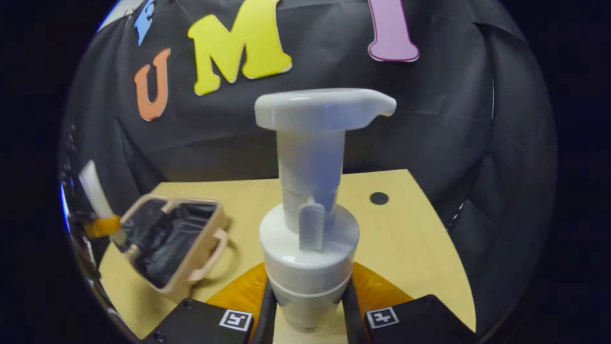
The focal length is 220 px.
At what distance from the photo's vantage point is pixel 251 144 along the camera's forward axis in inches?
28.28

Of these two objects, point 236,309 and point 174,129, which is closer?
point 236,309

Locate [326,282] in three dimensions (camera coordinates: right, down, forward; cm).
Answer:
(0.9, 5.5, 8.3)

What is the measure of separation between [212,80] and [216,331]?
73.6 centimetres

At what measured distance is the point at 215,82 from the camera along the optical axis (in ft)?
1.980

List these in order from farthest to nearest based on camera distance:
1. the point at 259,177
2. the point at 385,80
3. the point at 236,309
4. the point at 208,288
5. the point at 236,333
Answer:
the point at 259,177, the point at 385,80, the point at 208,288, the point at 236,309, the point at 236,333

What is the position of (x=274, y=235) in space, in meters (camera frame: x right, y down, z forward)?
(-0.013, 0.031, 0.088)

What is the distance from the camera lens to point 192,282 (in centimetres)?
36.6

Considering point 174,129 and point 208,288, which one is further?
point 174,129

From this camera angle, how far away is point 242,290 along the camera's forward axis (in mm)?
98

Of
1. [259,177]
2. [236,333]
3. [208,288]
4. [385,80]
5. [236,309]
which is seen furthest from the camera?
[259,177]

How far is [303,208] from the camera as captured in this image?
0.239 feet

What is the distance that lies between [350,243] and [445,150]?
0.767 m

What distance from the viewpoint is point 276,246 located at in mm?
83

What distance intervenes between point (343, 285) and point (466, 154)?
84.0cm

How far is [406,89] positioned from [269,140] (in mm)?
480

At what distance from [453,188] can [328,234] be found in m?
0.903

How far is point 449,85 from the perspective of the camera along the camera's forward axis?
21.18 inches

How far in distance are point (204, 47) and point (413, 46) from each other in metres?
0.652

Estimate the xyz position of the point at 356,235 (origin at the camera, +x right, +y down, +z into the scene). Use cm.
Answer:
(2.2, 3.1, 8.7)

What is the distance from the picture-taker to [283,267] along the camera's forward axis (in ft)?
0.263

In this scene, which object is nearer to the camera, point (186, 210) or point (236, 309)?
point (236, 309)

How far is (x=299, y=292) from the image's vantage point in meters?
0.087
